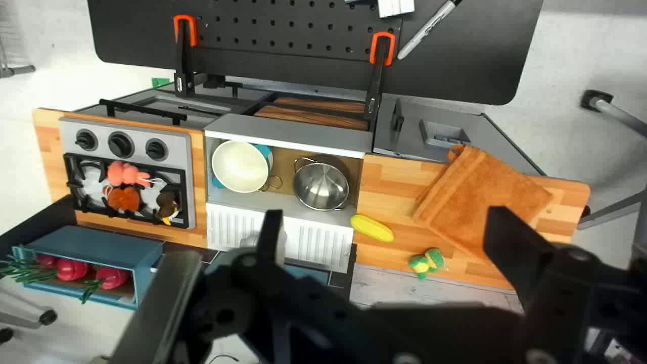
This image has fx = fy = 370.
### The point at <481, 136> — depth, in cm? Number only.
89.6

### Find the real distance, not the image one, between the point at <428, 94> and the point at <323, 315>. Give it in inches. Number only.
18.6

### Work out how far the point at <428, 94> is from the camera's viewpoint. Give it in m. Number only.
0.507

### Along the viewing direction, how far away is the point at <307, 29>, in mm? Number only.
492

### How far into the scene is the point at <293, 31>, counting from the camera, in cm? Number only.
49.5

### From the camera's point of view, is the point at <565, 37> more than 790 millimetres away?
Yep.

